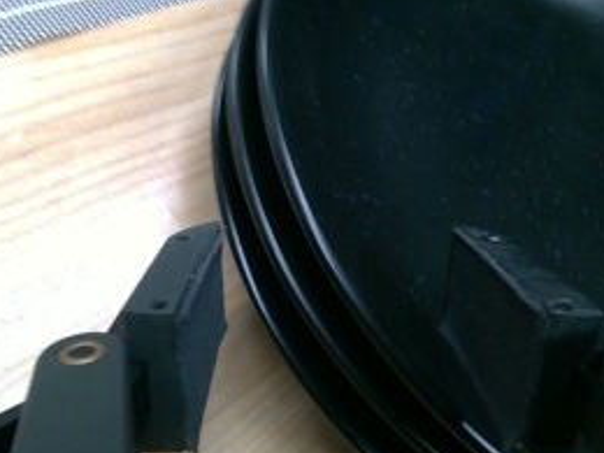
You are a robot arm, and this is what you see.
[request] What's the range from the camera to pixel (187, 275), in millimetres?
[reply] 78 mm
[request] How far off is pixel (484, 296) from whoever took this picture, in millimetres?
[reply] 84 mm
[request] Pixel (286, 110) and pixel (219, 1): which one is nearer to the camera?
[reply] pixel (286, 110)
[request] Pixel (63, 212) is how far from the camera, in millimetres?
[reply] 130 mm
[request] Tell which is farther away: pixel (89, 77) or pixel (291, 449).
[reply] pixel (89, 77)
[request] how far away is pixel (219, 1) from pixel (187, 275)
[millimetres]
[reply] 147 mm
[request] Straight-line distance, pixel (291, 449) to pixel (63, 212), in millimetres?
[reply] 84 mm
